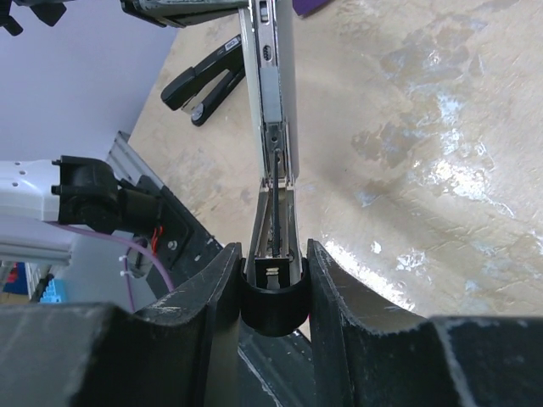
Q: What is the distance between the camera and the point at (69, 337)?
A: 3.2 centimetres.
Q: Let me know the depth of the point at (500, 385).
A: 3.0 centimetres.
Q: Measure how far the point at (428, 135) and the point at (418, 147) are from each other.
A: 1.2 centimetres.
